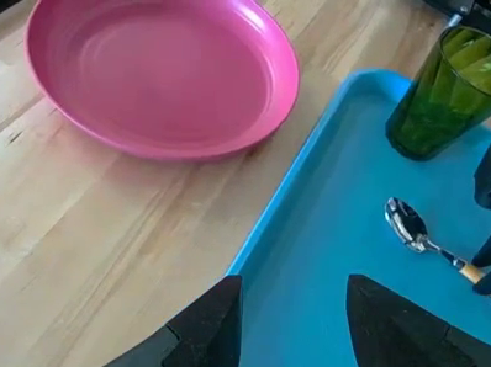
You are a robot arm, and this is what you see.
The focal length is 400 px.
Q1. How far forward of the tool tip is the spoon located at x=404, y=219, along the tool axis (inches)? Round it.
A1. 11 in

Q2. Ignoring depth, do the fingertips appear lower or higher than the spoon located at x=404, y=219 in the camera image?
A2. lower

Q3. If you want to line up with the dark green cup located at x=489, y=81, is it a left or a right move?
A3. right

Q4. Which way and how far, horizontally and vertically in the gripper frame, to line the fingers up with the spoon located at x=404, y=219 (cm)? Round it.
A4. right 13 cm and down 7 cm

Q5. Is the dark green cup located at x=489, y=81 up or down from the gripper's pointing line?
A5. up

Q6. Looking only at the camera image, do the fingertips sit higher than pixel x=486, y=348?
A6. yes

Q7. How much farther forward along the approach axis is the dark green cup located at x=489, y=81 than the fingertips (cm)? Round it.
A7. 31 cm

